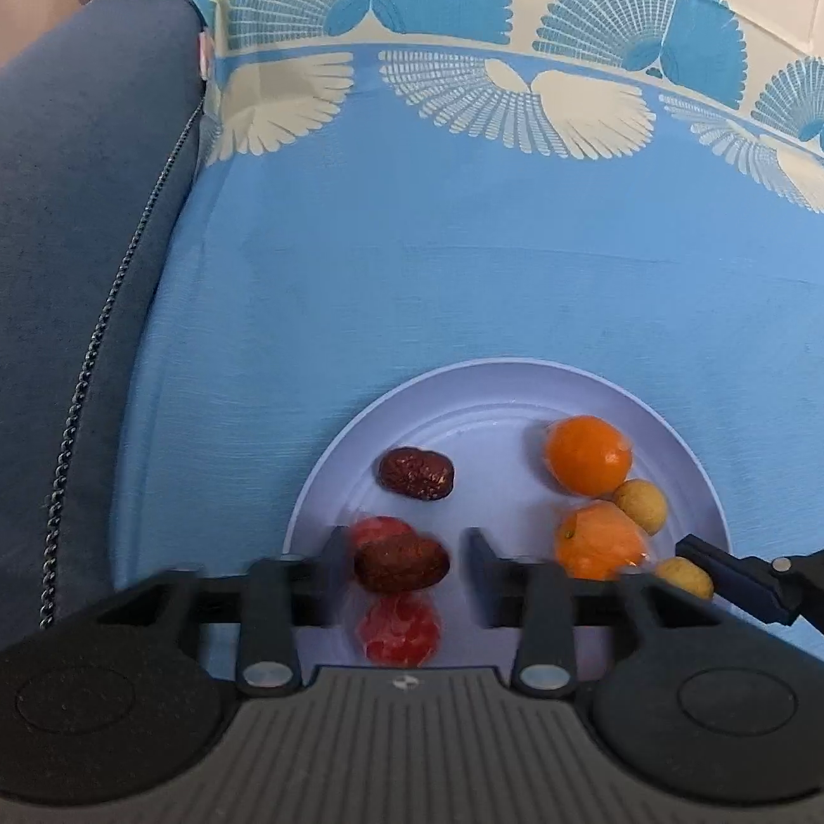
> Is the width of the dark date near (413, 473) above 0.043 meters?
no
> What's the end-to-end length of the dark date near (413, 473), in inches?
1.3 inches
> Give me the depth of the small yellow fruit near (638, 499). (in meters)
0.191 meters
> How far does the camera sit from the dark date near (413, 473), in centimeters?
19.9 centimeters
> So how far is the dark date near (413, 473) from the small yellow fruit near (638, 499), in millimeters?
101 millimeters
